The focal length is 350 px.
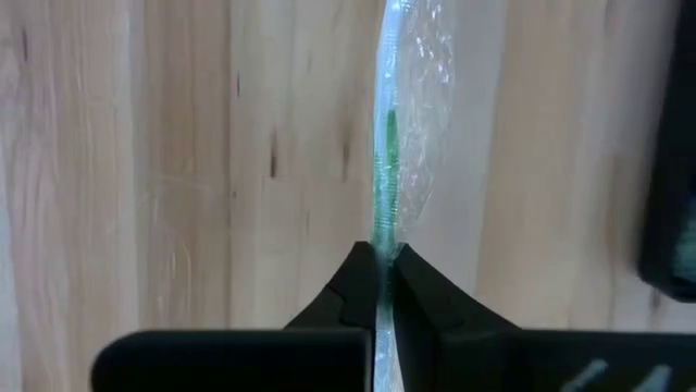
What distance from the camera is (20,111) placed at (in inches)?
4.74

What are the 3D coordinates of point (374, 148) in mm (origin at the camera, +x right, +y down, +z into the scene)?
(9, -18, 130)

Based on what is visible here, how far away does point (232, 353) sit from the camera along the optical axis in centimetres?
3.5

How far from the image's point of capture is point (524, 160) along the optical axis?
0.444 ft

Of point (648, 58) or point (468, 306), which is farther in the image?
point (648, 58)

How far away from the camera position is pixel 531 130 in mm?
134

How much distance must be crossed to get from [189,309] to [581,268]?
6.22 inches

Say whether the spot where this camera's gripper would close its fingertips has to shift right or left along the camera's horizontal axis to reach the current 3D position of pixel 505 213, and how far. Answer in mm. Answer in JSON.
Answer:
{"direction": "right", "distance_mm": 51}

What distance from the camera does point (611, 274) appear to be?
145 mm

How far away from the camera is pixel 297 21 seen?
12.2 cm

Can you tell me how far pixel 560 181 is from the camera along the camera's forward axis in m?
0.14

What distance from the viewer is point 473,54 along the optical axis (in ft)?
0.42

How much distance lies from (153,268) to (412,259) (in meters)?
0.10

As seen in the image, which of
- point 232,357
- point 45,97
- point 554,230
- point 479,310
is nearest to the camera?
point 232,357

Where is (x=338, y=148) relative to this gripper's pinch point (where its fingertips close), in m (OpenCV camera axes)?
(-0.014, -0.036, 0.021)

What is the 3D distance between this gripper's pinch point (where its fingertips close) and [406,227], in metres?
0.03

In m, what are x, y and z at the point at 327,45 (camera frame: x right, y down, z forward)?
(-0.007, -0.054, 0.124)

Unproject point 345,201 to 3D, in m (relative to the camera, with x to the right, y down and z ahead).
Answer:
(-0.001, 0.002, 0.133)

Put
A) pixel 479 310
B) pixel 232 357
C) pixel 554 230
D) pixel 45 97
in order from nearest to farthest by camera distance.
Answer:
pixel 232 357 → pixel 479 310 → pixel 45 97 → pixel 554 230

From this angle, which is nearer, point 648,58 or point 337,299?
point 337,299

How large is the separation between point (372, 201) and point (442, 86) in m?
0.05

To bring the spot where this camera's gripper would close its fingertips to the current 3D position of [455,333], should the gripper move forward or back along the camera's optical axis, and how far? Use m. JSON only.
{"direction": "back", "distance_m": 0.053}

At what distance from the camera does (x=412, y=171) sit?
133 mm

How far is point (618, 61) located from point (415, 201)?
0.305ft

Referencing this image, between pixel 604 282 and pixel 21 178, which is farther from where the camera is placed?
pixel 604 282

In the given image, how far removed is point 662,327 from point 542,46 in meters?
0.13

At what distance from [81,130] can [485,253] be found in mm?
156
